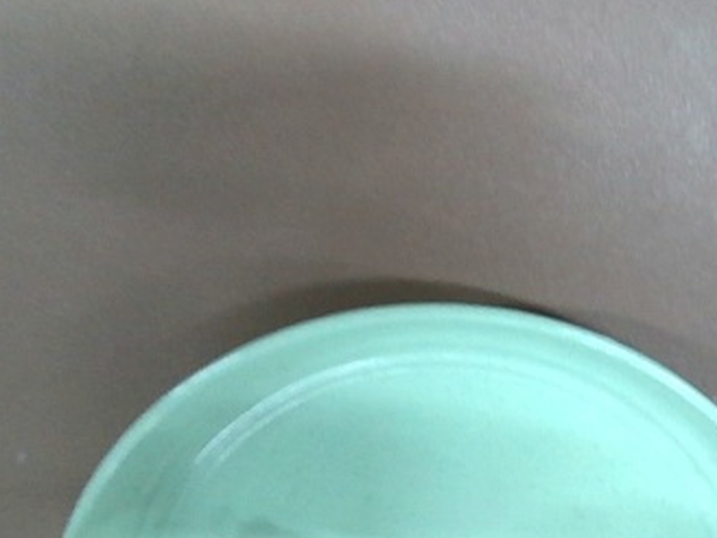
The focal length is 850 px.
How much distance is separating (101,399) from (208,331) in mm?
35

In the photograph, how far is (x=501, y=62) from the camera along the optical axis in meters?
0.20

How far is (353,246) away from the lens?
21.2 cm

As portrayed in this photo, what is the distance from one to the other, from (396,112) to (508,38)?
0.03m

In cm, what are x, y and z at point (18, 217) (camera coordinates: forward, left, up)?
(22.4, 8.3, 1.2)

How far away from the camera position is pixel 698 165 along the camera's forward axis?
197 mm

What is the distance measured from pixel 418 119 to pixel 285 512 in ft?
0.35

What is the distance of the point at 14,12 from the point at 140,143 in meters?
0.04

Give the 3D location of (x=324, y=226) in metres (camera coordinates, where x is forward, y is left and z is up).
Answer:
(0.213, 0.008, 0.010)

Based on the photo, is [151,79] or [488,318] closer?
[488,318]

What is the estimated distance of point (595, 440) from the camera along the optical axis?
20.6cm

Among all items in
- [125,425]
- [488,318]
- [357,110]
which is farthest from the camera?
[125,425]

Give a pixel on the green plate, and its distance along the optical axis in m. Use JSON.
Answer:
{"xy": [641, 462], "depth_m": 0.205}

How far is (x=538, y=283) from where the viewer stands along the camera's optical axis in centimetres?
20.7

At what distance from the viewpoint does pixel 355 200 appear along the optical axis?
21.0 cm

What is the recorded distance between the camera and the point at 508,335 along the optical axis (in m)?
0.19

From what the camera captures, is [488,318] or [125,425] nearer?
[488,318]

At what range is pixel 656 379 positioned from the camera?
18.1 centimetres
